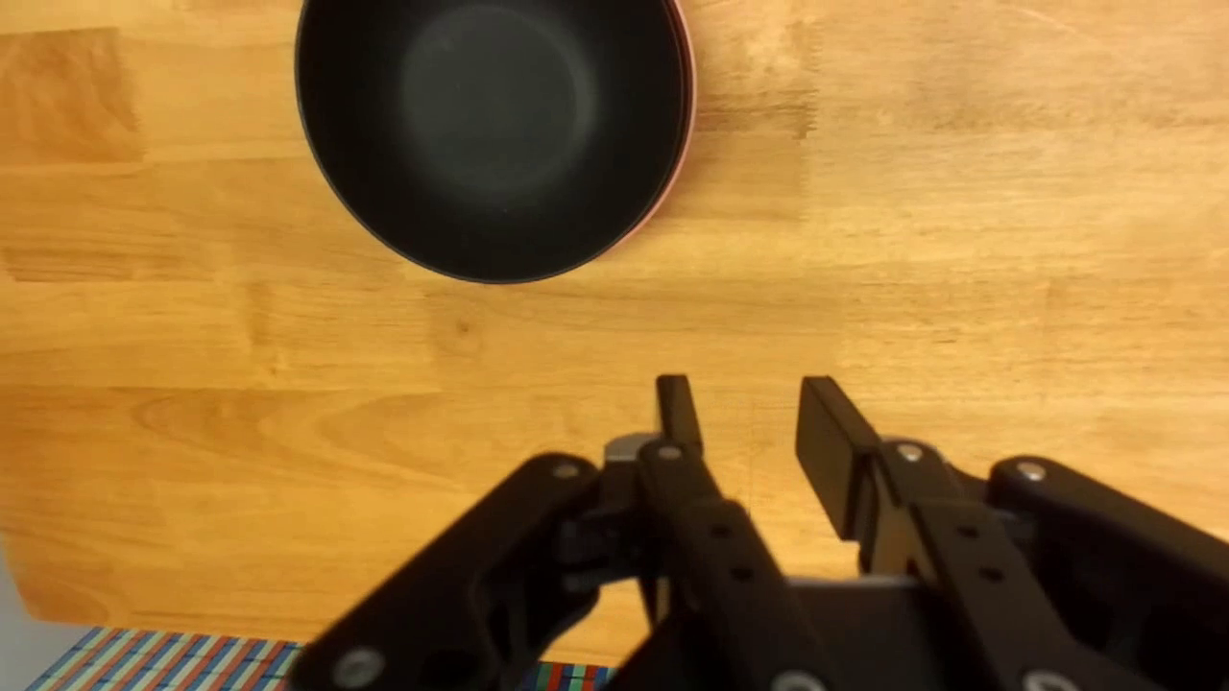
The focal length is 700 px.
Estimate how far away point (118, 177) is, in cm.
45.5
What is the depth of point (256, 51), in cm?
41.3
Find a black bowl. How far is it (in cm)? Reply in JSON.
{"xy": [495, 125], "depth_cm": 40.2}
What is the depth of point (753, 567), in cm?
8.9
